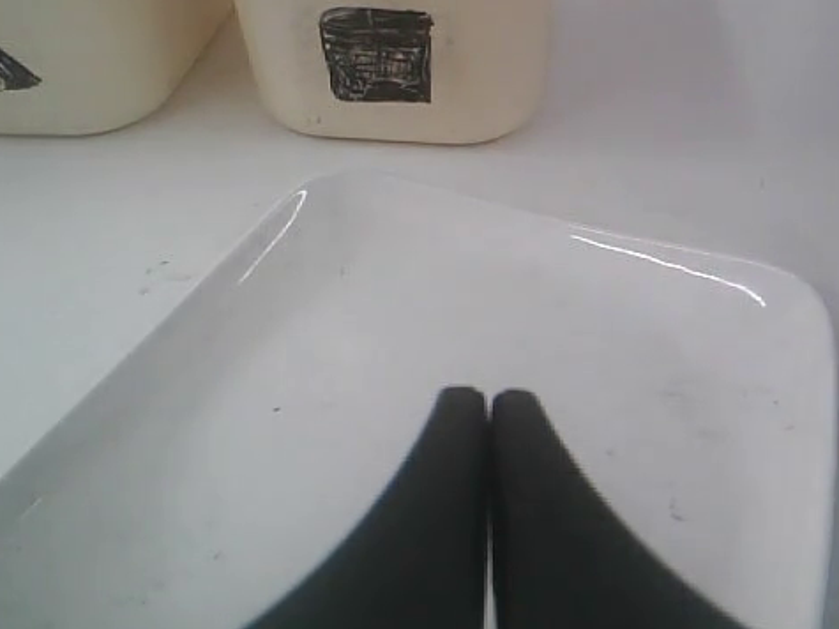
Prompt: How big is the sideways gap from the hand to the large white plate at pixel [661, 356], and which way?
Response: right by 7.2 cm

